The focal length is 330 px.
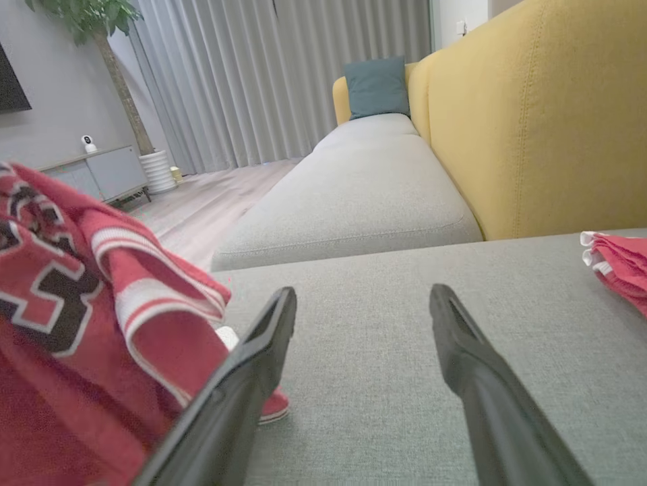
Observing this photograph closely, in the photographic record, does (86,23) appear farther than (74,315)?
Yes

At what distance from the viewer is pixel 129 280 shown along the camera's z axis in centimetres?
17.6

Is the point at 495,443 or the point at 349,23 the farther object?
the point at 349,23

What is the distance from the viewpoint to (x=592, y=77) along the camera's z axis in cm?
41.0

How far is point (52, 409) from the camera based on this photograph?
0.17 m

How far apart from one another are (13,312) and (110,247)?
0.161ft

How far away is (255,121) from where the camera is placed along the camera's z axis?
12.386 ft

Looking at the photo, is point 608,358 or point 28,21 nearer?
point 608,358

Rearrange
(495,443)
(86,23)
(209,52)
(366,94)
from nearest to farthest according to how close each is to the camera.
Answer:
1. (495,443)
2. (366,94)
3. (86,23)
4. (209,52)

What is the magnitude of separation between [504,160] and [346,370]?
1.465 feet

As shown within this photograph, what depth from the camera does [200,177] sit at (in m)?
3.87

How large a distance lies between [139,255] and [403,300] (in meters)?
0.23

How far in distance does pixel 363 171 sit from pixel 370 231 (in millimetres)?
349

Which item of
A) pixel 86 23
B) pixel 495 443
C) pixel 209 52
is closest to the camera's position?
pixel 495 443

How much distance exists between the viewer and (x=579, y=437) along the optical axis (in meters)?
0.17

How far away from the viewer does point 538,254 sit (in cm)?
35.1

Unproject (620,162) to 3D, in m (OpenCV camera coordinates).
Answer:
(0.427, -0.119, 0.438)

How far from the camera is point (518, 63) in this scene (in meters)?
0.46

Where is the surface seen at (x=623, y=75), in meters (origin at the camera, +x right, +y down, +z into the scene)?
(0.391, -0.221, 0.400)

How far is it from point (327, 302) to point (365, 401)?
135 mm

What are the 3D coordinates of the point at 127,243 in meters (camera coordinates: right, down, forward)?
(-0.104, 0.001, 0.187)

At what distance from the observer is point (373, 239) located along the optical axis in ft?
2.01

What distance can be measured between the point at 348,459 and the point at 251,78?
393.1 centimetres
